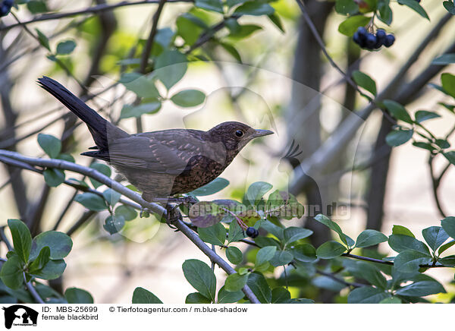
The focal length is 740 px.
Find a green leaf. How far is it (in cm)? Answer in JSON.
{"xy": [421, 289], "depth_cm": 69.8}
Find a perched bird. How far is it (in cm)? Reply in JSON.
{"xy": [161, 149], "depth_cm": 71.2}
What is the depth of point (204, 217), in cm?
71.0
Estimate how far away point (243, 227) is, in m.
0.725
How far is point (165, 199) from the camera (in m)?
0.723
